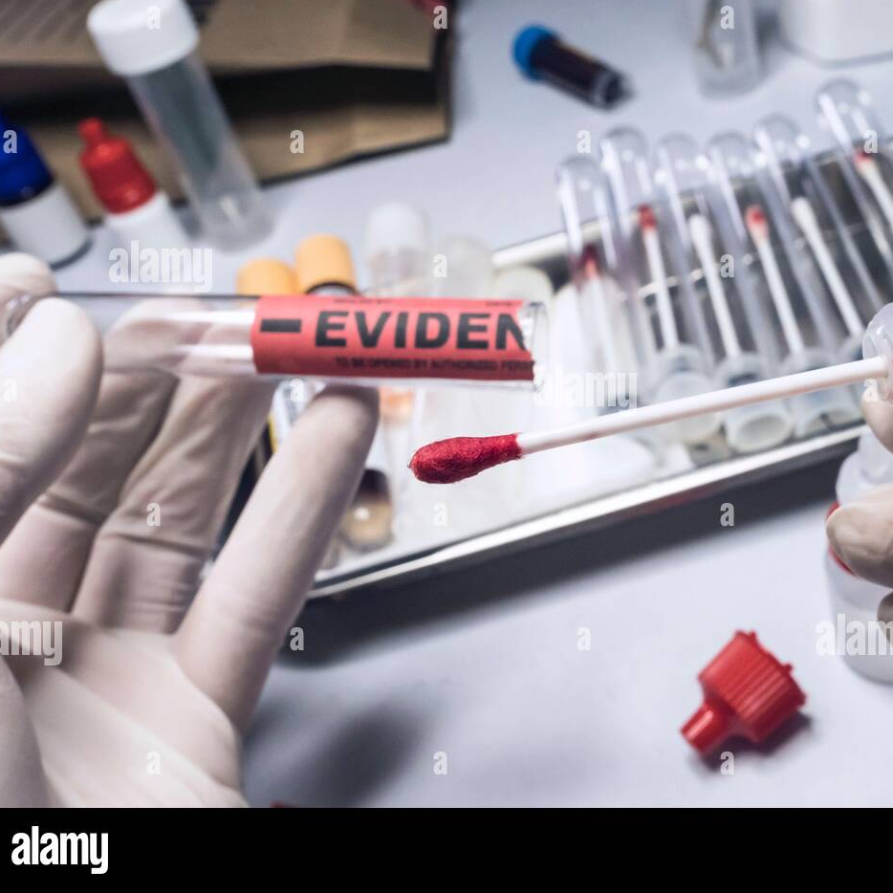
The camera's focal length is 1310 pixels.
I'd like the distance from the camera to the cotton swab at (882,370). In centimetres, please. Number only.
25
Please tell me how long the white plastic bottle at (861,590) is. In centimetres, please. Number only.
6
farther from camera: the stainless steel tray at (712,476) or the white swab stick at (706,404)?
stainless steel tray
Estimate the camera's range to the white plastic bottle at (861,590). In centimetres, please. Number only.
33
